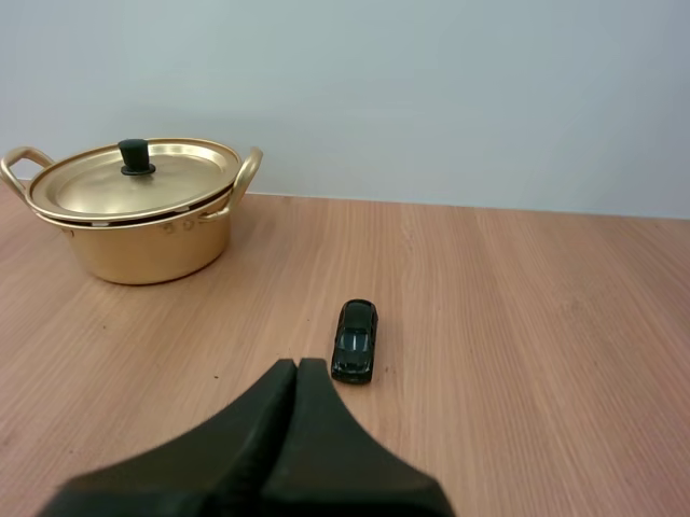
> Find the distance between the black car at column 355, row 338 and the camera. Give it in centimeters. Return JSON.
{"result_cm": 28.1}
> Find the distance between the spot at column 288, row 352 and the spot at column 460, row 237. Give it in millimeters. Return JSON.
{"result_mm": 225}
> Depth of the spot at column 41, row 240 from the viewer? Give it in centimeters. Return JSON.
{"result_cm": 40.4}
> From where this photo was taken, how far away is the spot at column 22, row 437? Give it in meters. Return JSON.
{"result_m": 0.234}
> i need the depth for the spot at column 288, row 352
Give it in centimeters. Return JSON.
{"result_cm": 29.3}
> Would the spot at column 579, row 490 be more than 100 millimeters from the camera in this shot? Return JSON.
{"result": true}
